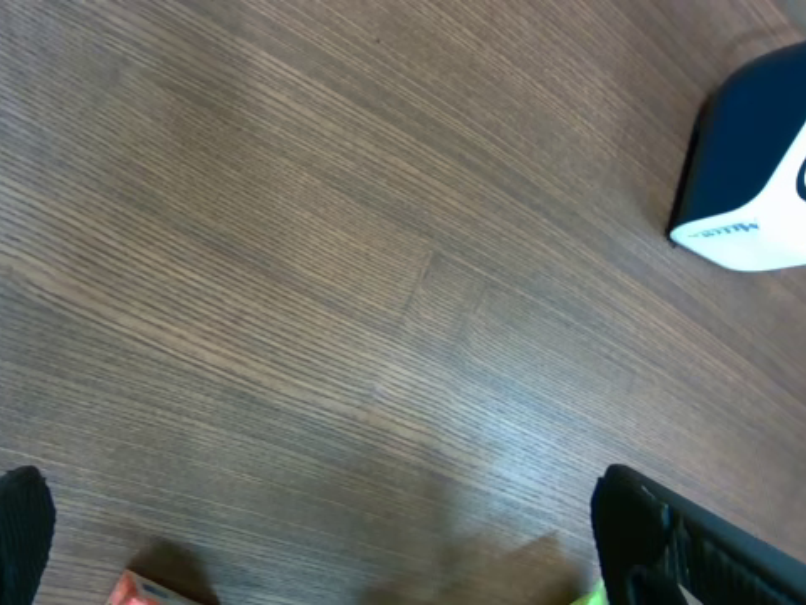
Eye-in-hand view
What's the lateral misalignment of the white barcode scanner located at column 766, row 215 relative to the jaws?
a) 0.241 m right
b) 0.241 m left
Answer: a) 0.241 m right
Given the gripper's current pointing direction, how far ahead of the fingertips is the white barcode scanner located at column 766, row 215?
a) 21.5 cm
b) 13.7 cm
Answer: a) 21.5 cm
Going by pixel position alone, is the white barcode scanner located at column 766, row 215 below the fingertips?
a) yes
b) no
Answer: b) no
